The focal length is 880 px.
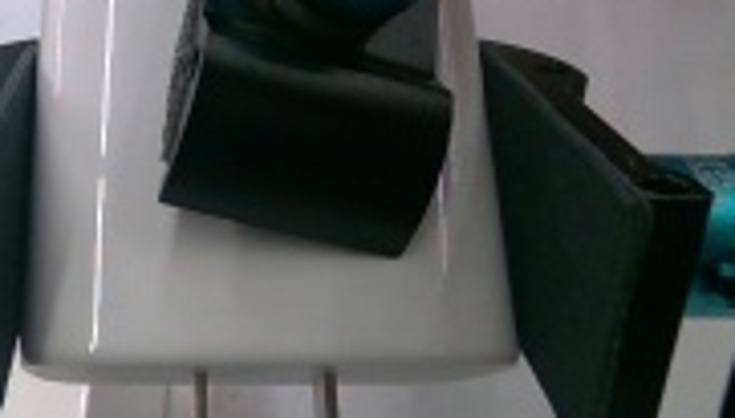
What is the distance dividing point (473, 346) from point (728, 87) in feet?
0.43

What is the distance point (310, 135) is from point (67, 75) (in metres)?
0.03

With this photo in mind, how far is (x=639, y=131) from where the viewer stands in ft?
0.65

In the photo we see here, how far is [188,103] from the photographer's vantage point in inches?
3.15

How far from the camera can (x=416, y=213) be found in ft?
0.27

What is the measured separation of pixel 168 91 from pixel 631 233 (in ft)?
0.14

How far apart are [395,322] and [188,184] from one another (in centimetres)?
2.3

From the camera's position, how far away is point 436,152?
85 millimetres

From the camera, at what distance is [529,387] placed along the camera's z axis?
17.6 centimetres

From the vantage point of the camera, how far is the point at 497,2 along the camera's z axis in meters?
0.23

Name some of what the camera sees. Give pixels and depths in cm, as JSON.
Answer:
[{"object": "white USB charger", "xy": [127, 140], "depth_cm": 8.2}]

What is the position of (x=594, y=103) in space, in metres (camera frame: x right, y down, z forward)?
(0.047, -0.023, 0.203)

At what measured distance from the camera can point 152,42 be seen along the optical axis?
85mm

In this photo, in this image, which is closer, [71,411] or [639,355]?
[639,355]

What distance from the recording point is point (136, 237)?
3.15 inches

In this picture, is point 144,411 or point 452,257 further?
point 144,411

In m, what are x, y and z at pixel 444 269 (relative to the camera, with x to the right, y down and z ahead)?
(0.007, 0.005, 0.086)
